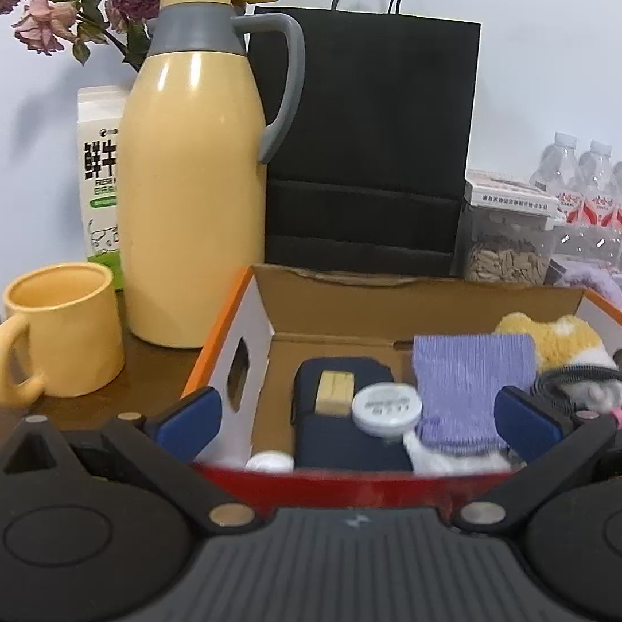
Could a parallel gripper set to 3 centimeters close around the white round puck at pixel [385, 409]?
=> No.
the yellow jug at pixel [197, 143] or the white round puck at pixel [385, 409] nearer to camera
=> white round puck
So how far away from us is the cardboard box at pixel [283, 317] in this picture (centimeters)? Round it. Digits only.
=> 37
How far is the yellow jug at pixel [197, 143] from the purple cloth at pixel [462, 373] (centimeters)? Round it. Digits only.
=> 27
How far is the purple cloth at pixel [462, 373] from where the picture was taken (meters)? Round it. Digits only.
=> 0.31
